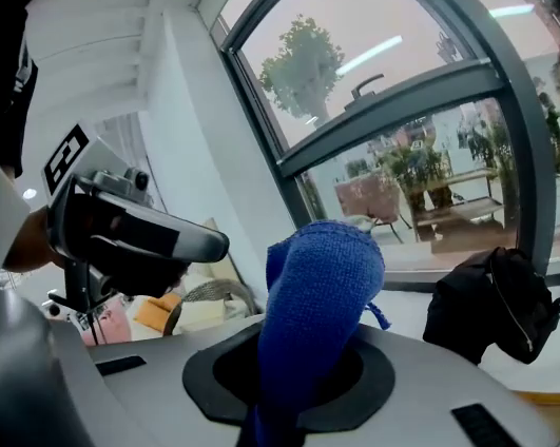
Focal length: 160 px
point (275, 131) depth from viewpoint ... 69 centimetres
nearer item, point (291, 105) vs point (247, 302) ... point (291, 105)
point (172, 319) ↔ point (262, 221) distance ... 74 centimetres
